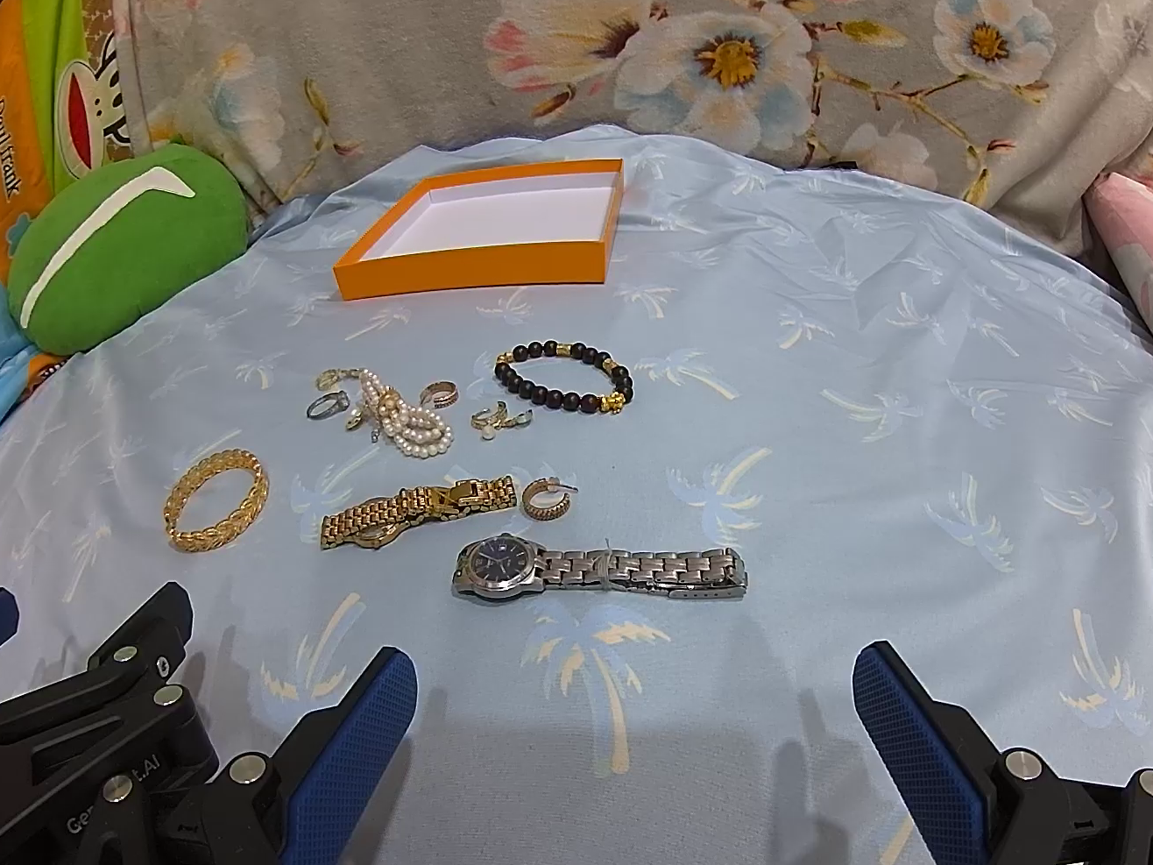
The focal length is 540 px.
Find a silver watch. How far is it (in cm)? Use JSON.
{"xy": [498, 568], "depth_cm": 16.8}
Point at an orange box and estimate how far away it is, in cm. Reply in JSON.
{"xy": [533, 223], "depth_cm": 42.3}
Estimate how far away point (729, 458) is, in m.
0.22
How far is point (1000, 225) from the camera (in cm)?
48.6
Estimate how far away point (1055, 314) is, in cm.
38.2
